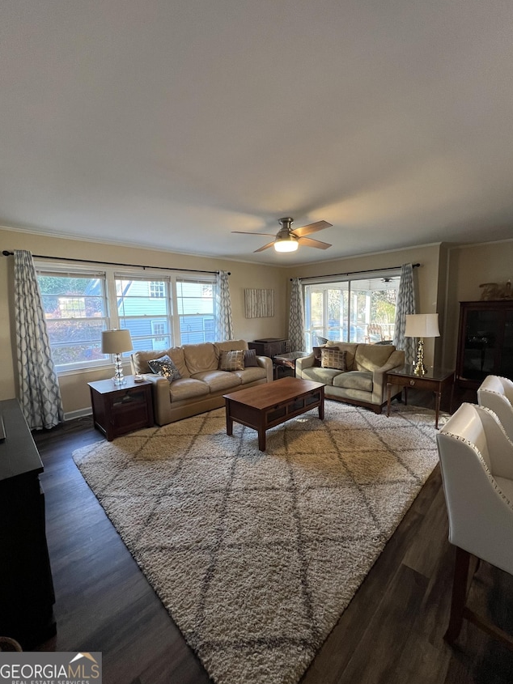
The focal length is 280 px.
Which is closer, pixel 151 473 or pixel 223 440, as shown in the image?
pixel 151 473

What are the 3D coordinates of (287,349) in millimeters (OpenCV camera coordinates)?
(731, 172, 6518)

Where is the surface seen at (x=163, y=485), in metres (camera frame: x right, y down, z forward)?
(-0.79, 1.22, 2.39)

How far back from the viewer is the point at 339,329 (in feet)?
20.6

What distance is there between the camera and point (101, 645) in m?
1.27

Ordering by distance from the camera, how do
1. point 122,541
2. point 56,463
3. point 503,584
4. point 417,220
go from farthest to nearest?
1. point 417,220
2. point 56,463
3. point 122,541
4. point 503,584

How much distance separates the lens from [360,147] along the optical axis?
182 centimetres

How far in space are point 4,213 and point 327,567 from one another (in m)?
4.23

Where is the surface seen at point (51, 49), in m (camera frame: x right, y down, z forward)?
(-0.82, -1.17, 1.11)

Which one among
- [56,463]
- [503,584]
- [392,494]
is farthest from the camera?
[56,463]

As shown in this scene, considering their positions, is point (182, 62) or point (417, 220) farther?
point (417, 220)

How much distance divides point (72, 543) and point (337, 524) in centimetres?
177

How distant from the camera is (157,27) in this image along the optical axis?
1.03 meters

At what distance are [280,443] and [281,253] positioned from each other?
3.41 m

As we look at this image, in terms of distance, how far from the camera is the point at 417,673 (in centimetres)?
114

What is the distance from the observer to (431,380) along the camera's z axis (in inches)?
132

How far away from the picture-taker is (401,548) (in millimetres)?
1752

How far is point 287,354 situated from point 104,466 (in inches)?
163

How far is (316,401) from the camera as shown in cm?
363

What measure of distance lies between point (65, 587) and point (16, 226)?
148 inches

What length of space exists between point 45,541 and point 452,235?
17.8 ft

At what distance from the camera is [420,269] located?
15.8 ft

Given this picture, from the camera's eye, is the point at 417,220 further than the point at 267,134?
Yes
